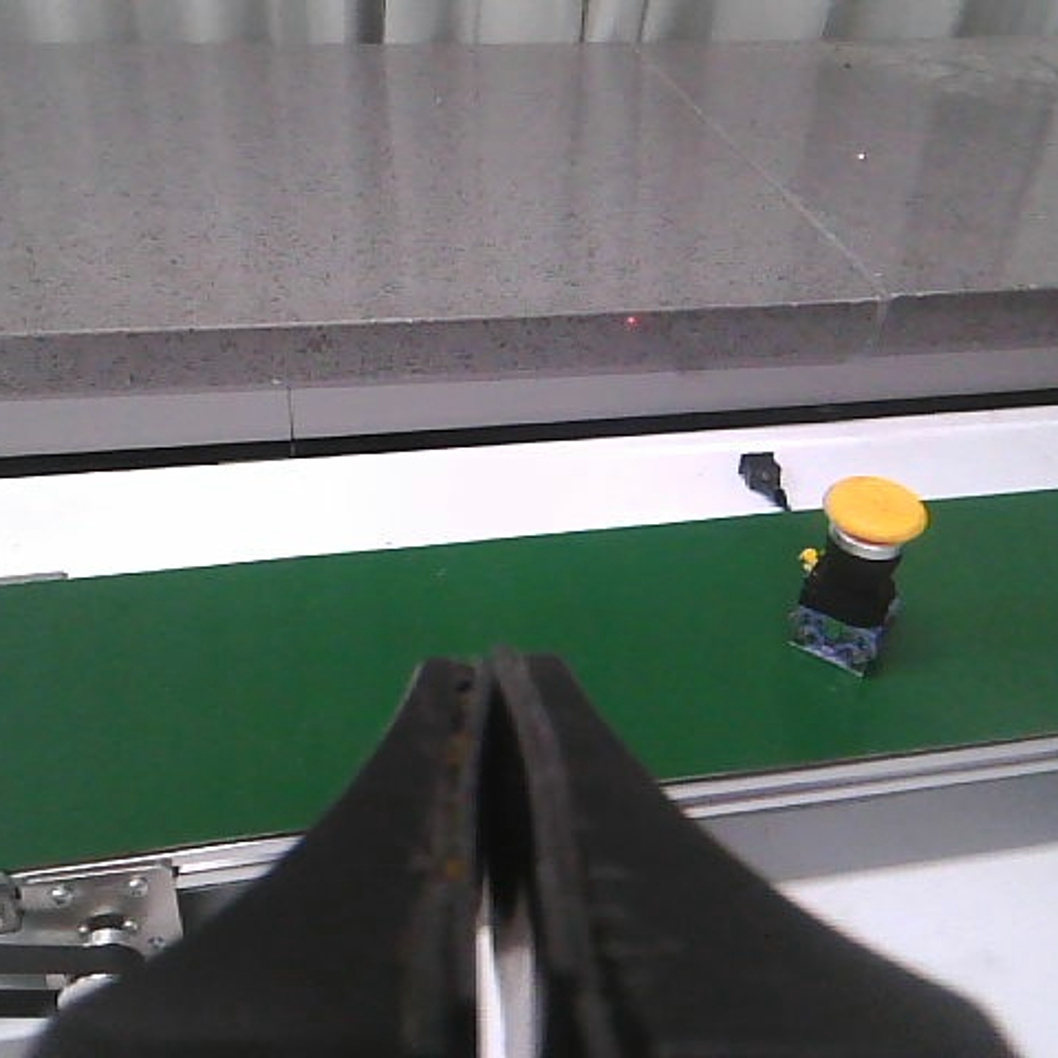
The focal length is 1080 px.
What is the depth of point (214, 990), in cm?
6.0
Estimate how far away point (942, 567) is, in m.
0.50
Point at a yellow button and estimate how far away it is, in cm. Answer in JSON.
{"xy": [871, 508], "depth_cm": 41.7}
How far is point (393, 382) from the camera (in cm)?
65.5
